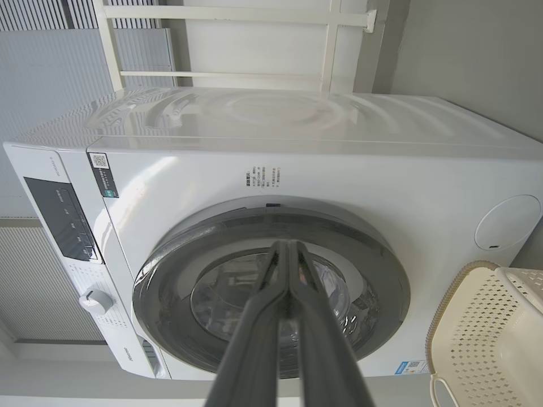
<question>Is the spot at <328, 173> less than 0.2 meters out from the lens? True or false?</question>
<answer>false</answer>
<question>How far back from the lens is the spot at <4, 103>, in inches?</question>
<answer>39.4 inches</answer>
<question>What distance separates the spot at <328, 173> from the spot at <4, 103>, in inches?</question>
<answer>51.3 inches</answer>
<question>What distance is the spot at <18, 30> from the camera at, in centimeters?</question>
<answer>88.9 centimeters</answer>
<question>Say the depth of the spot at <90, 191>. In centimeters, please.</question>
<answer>35.8 centimeters</answer>
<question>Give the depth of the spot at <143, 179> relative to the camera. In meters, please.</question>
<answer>0.346 meters</answer>
